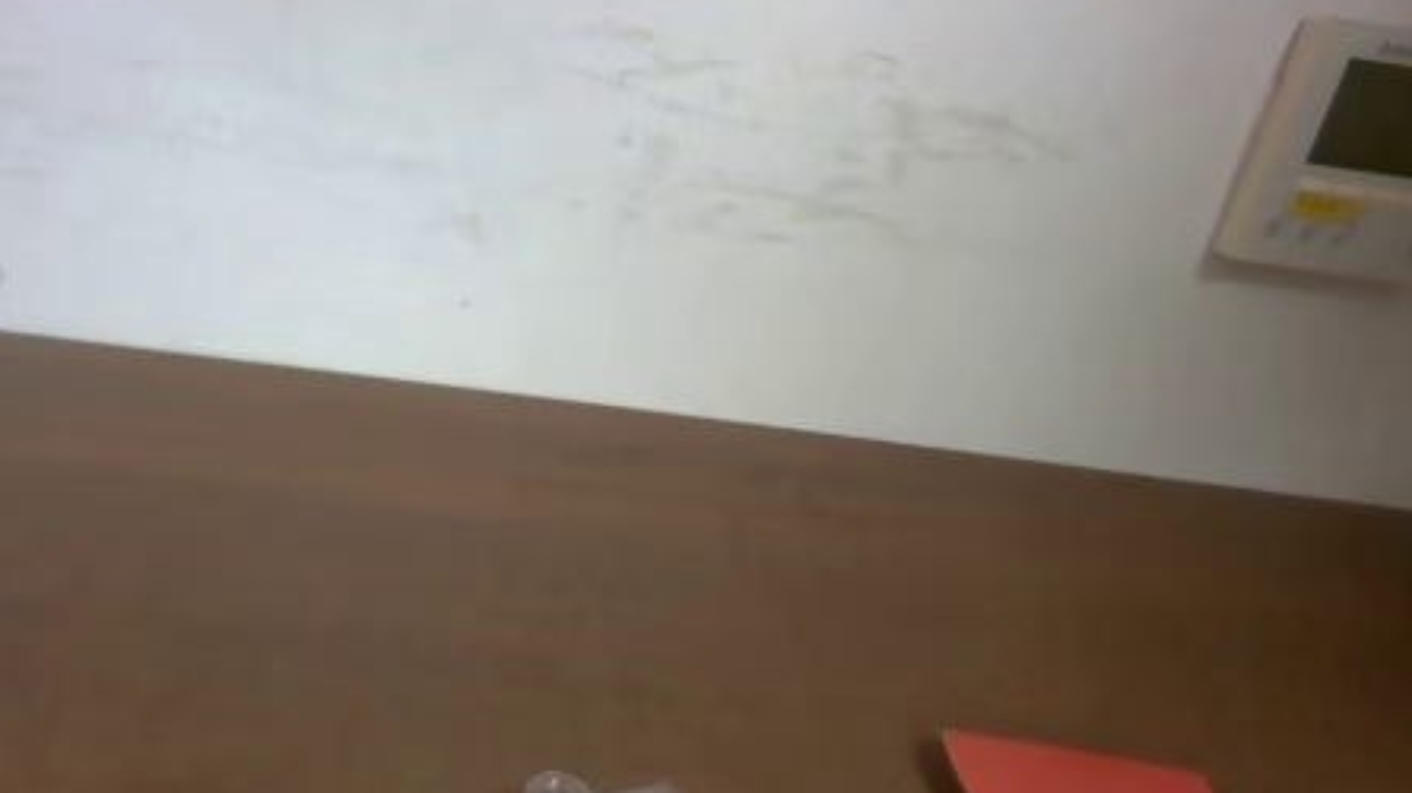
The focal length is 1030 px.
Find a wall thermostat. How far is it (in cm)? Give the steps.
Position in the image: (1391, 131)
Opposite edges: (1359, 274), (1395, 30)
Size in the image = sqrt((1395 - 1359)**2 + (274 - 30)**2) = 247 px
Real size ~ 12.7 cm
Distance from the camera = focal length * real size / size in the image = 1030 * 12.7 / 247 = 53.0 cm
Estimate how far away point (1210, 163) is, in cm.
56.0
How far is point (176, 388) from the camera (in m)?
0.57
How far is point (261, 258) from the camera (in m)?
0.59
